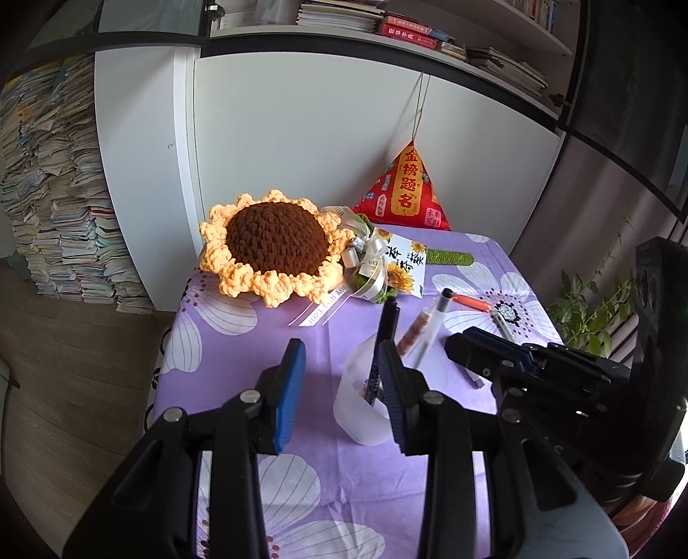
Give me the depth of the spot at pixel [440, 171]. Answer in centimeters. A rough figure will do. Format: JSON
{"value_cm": 63}
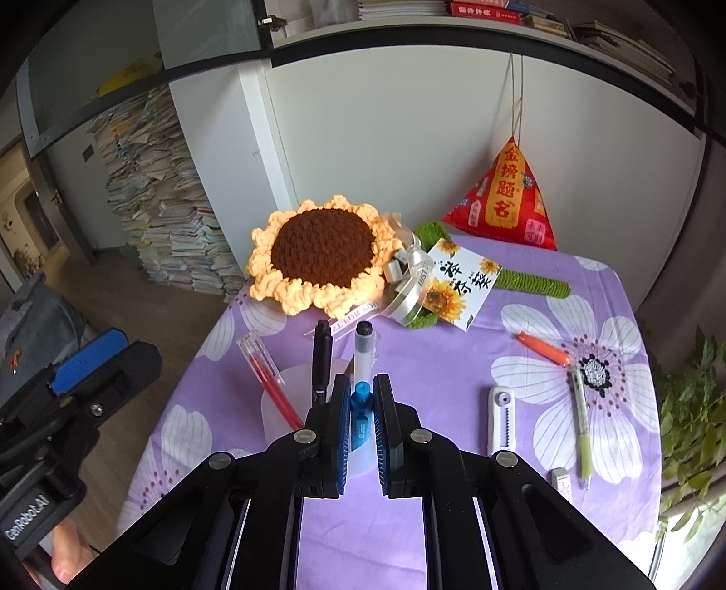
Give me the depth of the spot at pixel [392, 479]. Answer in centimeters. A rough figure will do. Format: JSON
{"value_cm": 7}
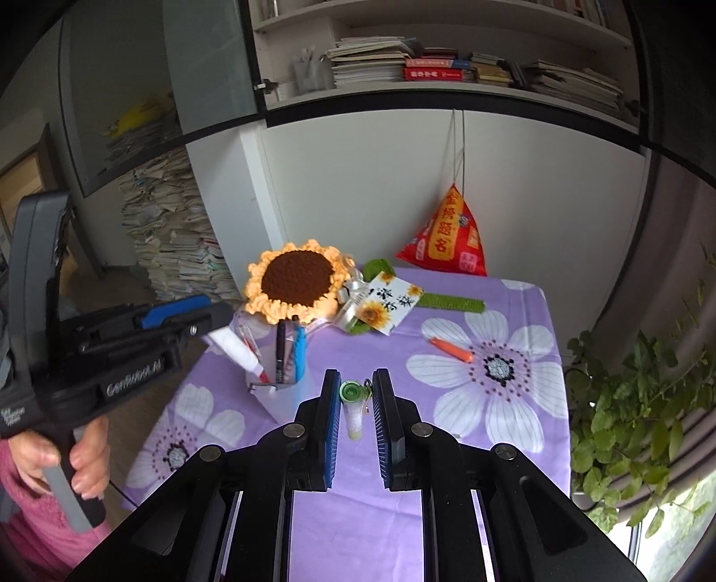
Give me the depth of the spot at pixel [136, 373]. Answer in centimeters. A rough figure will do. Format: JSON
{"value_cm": 9}
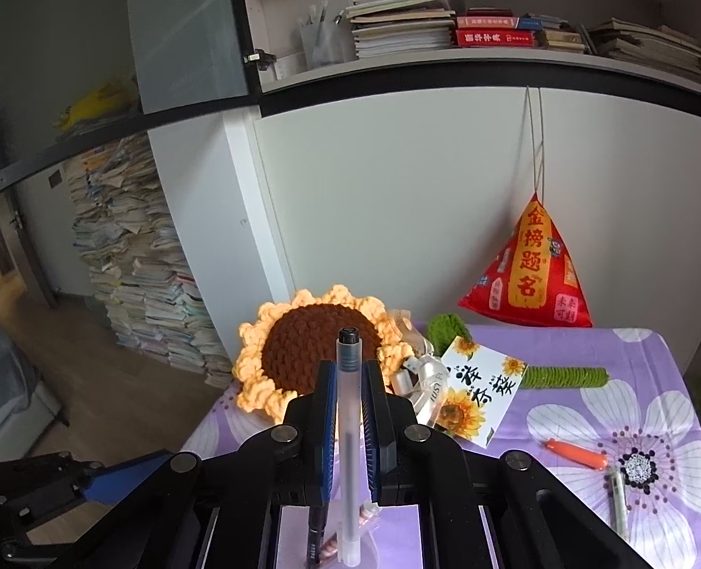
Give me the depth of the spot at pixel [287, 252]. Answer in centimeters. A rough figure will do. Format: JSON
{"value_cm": 71}
